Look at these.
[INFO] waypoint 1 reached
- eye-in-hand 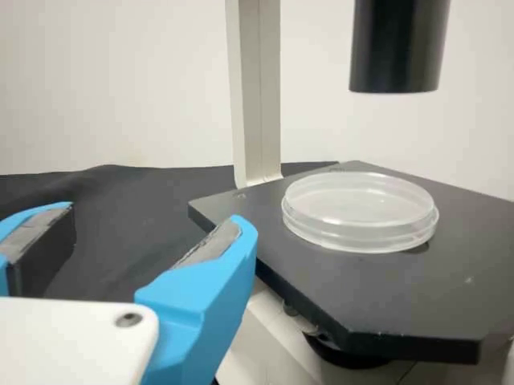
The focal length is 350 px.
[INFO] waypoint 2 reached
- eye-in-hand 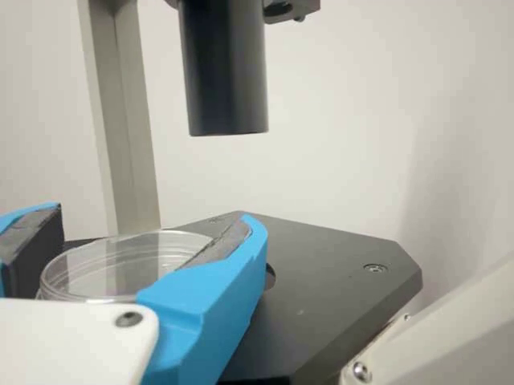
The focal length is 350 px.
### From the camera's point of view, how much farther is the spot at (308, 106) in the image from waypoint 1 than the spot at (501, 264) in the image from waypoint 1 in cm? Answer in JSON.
{"value_cm": 77.5}

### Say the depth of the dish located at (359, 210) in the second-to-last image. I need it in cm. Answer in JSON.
{"value_cm": 21.4}

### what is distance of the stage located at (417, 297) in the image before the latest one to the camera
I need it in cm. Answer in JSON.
{"value_cm": 15.0}

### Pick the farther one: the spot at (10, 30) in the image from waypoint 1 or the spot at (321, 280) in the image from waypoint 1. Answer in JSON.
{"value": "spot at (10, 30) in the image from waypoint 1"}

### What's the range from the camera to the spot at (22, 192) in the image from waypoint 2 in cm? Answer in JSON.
{"value_cm": 86.1}

